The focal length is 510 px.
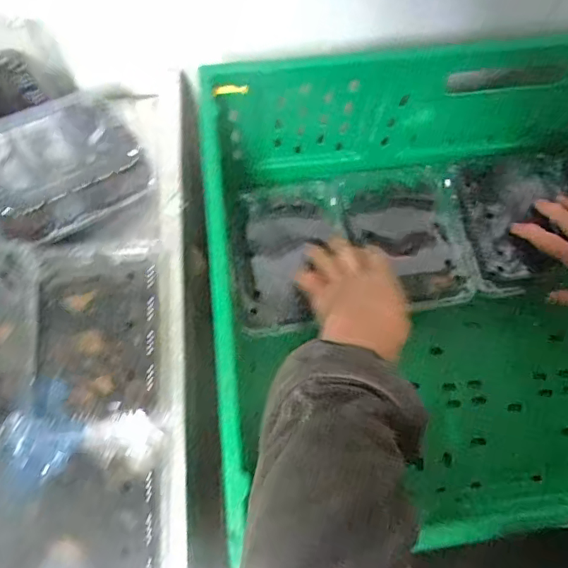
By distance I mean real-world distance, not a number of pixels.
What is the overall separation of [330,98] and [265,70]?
8.2cm

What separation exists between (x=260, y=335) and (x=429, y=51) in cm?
30.8

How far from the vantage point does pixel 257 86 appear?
0.47 metres

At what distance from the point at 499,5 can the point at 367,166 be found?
0.814 feet

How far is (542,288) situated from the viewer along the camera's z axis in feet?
1.82

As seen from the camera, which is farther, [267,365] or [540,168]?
[540,168]

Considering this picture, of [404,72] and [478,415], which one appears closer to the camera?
[404,72]

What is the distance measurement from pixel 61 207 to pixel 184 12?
36.8 centimetres

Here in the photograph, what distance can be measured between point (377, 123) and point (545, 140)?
0.748 feet

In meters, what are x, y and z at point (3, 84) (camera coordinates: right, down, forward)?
(-0.268, -0.191, 0.478)

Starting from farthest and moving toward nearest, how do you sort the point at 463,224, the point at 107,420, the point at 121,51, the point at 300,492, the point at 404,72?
1. the point at 121,51
2. the point at 463,224
3. the point at 404,72
4. the point at 107,420
5. the point at 300,492

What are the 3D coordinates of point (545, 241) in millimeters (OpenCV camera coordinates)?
(267, -43, 537)

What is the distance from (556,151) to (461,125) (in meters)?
0.16

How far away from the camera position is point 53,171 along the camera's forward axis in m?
0.47

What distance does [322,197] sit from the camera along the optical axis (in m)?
0.60

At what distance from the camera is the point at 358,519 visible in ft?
0.73

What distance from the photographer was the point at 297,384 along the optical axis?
30.9 cm

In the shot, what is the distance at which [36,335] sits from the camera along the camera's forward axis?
1.354 ft

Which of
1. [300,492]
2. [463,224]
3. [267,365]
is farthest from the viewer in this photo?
[463,224]

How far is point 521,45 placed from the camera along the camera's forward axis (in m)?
0.47

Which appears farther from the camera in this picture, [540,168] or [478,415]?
[540,168]

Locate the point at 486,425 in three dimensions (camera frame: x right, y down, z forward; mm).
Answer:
(212, 148, 549)

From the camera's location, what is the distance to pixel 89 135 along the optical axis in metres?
0.49
